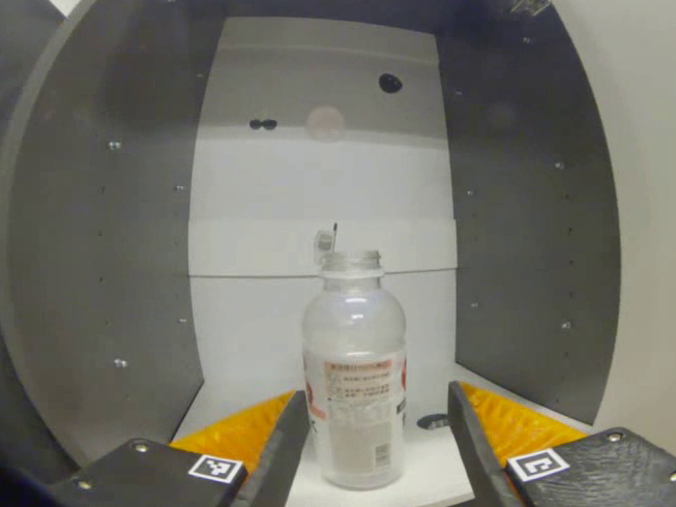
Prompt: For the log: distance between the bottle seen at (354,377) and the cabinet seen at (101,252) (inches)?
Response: 7.2in

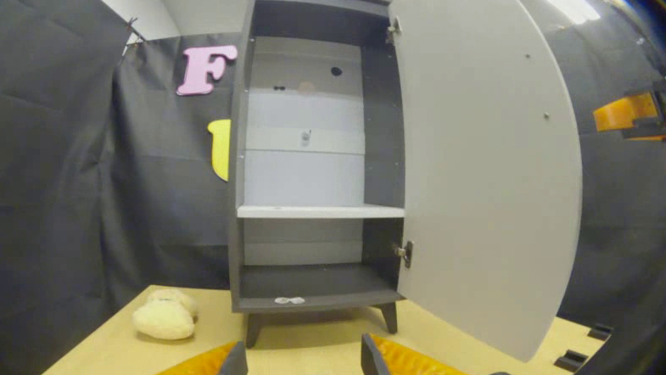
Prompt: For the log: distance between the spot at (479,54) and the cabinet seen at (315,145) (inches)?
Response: 22.5in

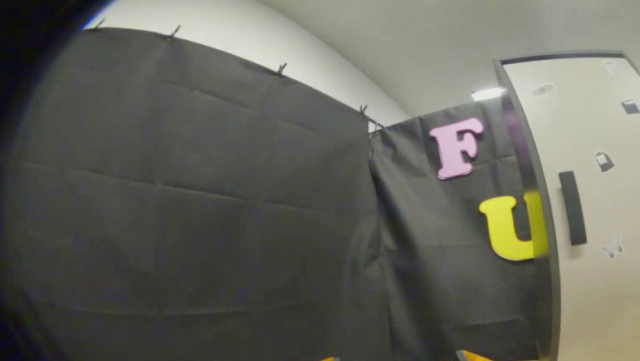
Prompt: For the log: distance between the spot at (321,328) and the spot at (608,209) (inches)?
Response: 37.4in

